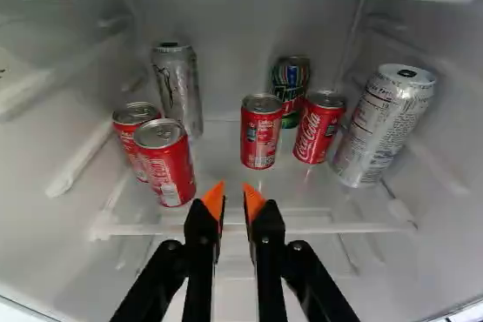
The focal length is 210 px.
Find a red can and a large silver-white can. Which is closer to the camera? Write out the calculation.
Red can: at (262, 135), depth ≈ 27.9 cm
Large silver-white can: at (383, 125), depth ≈ 22.9 cm
Compare the depths: 22.9 < 27.9
Answer: large silver-white can
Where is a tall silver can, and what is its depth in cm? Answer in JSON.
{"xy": [177, 91], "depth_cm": 31.4}
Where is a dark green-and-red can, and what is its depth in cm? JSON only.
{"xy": [291, 84], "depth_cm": 34.3}
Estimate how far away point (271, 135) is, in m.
0.281
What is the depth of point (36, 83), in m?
0.173
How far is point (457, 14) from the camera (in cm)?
19.4
